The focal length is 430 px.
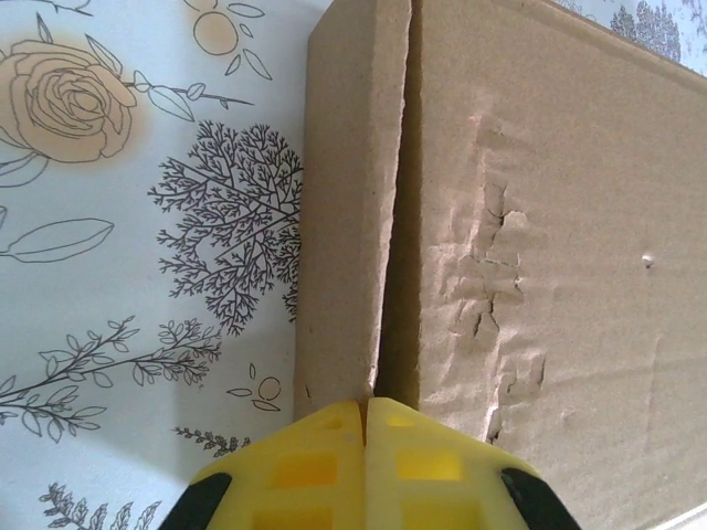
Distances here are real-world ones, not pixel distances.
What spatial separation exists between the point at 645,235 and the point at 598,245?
3.3 cm

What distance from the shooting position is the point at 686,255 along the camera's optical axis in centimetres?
18.1

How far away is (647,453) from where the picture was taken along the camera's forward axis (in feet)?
0.571

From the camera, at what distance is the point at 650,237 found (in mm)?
163

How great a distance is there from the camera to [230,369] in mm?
122

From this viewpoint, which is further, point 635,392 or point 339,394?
point 635,392

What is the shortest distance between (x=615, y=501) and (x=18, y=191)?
213 mm

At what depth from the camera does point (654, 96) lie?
6.19 inches

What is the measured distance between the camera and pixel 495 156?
0.114 meters

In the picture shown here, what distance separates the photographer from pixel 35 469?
0.310ft

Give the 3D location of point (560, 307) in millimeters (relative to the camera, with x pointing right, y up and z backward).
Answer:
(64, -13, -134)

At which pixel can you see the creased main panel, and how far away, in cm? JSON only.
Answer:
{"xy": [552, 222], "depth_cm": 13.0}

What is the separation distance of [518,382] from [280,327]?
0.073 m

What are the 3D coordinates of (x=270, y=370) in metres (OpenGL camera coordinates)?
(-0.026, -0.032, -0.130)

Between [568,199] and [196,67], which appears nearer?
[196,67]

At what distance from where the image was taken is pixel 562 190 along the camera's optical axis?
0.132m

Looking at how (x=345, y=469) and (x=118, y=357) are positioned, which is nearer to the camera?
(x=345, y=469)

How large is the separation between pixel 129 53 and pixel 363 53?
5.7 centimetres
